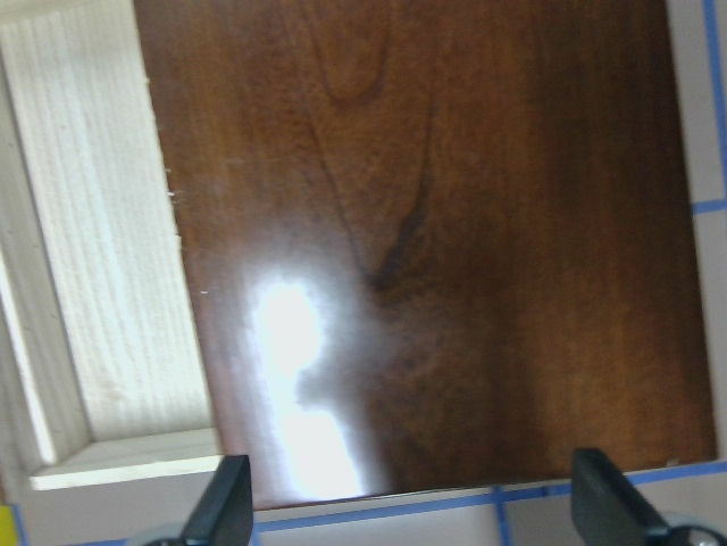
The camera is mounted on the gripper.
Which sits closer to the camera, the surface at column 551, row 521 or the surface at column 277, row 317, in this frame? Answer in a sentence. The surface at column 277, row 317 is closer.
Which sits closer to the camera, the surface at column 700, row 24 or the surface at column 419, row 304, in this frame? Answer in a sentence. The surface at column 419, row 304 is closer.
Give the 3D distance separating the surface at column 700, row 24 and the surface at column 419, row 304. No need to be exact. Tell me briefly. Roughly 16 inches in a straight line.
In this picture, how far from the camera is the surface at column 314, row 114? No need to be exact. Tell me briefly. About 11 inches.
